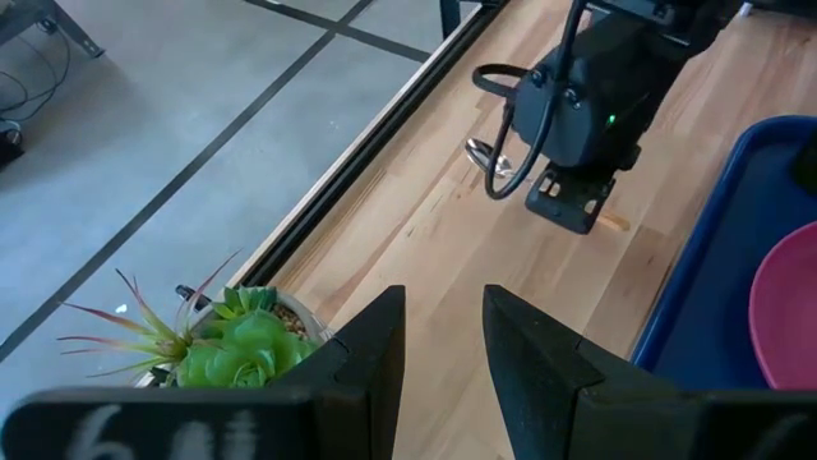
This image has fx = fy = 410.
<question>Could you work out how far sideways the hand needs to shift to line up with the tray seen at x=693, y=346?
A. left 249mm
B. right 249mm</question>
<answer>B. right 249mm</answer>
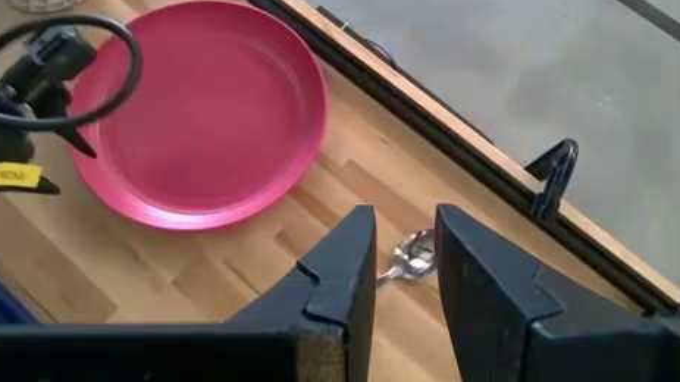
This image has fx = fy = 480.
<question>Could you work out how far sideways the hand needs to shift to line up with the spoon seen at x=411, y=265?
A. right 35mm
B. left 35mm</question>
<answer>A. right 35mm</answer>
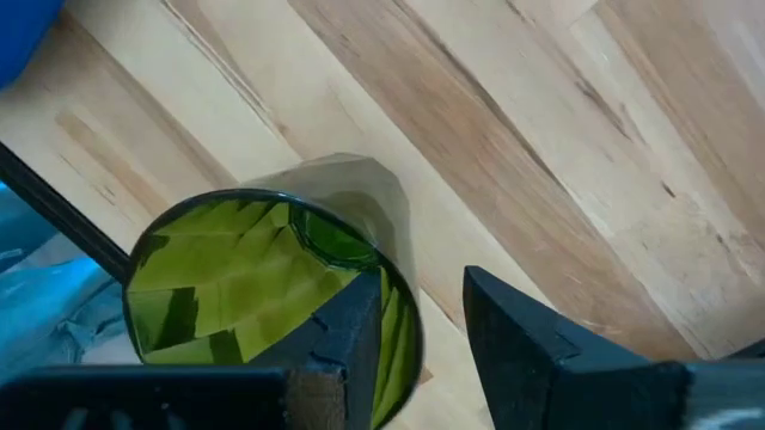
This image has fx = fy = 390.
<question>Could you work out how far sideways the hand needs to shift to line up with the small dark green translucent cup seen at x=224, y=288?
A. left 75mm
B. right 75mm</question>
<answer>A. left 75mm</answer>
